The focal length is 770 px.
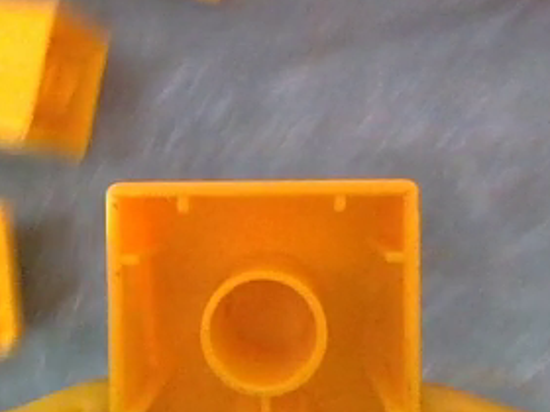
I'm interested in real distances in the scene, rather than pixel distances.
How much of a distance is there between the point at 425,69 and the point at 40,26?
0.298 ft

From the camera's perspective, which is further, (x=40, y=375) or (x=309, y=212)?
(x=40, y=375)

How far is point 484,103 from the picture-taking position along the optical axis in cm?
18.1

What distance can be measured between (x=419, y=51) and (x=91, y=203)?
0.091 meters

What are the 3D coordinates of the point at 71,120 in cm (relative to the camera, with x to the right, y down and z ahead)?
(-5.0, -2.1, 18.9)

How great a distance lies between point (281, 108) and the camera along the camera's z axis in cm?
19.0

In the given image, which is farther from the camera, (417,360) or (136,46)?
(136,46)

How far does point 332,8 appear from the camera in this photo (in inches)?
7.46

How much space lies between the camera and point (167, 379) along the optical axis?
0.299 ft

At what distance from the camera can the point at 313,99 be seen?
18.9 cm

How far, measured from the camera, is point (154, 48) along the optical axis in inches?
7.77

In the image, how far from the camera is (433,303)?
0.180 m

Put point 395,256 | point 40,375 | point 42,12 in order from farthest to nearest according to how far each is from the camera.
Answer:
point 40,375 > point 42,12 > point 395,256

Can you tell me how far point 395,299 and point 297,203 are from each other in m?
0.015

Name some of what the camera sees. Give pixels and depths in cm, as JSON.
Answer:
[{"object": "yellow hollow-bottomed plastic brick", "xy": [262, 257], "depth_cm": 8.8}]

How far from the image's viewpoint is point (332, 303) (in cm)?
9.0

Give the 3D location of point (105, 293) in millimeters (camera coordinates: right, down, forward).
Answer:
(-43, 22, 195)
